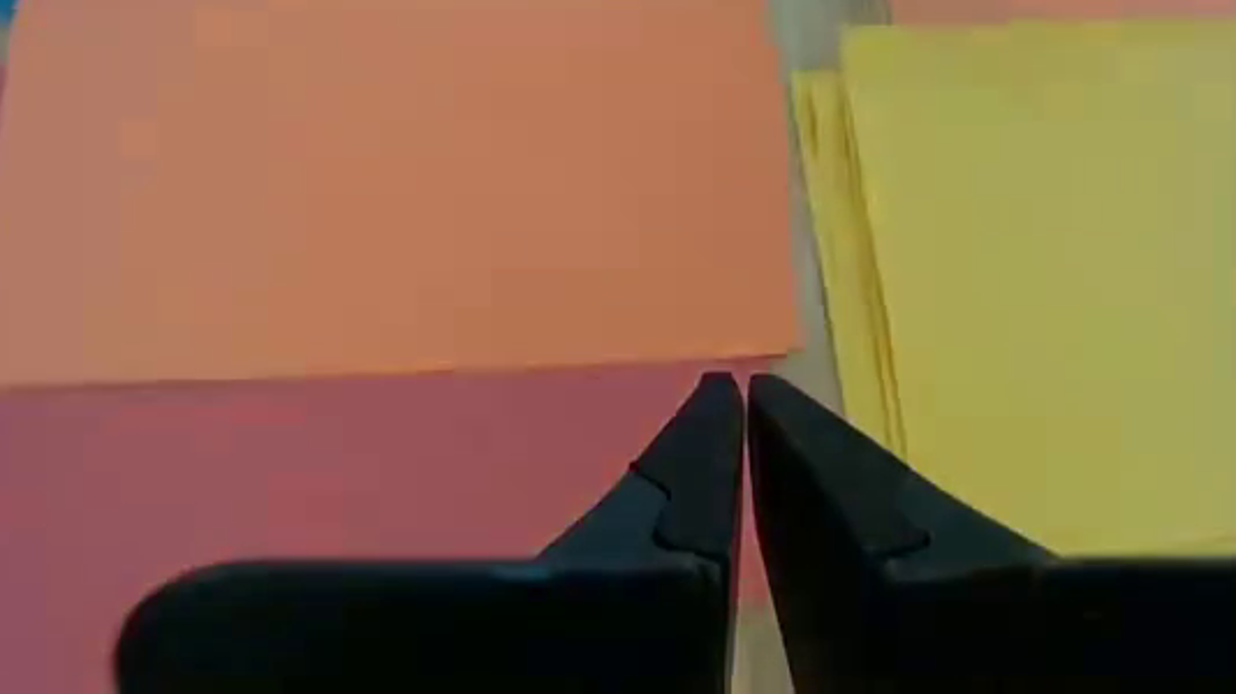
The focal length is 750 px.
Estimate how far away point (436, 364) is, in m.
0.283
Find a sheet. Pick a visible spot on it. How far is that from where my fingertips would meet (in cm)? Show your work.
Where the fingertips would meet: at (751, 417), depth ≈ 11.0 cm
Sheet: at (390, 135), depth ≈ 30.4 cm
Ahead = object depth - fingertip depth = 30.4 - 11.0 = 19.4 cm
Right of the fingertips ≈ -12.9 cm
Down from the fingertips ≈ -8.0 cm
Distance = sqrt(ahead^2 + right^2 + down^2) = sqrt(19.4^2 + (-12.9)^2 + (-8.0)^2) = 24.6 cm
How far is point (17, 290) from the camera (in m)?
0.270
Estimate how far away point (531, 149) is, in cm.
30.9
